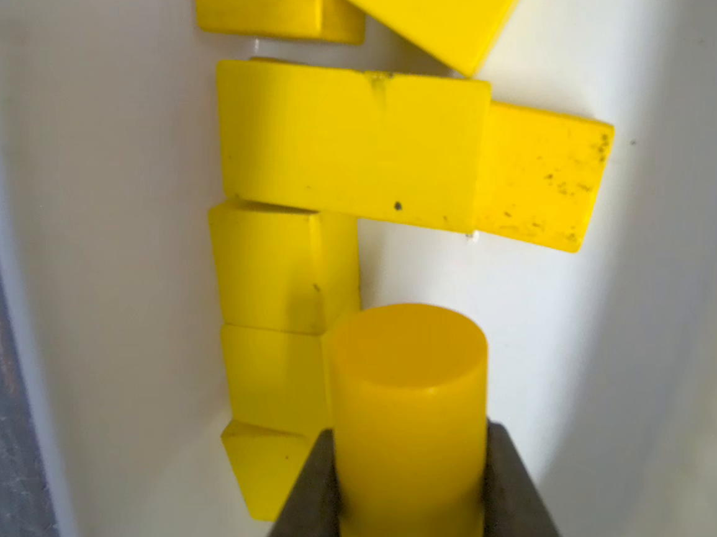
Lining the jaws up with the yellow cylinder seen at (408, 364) requires a translation of 0.1 centimetres to the right and 3.8 centimetres up.
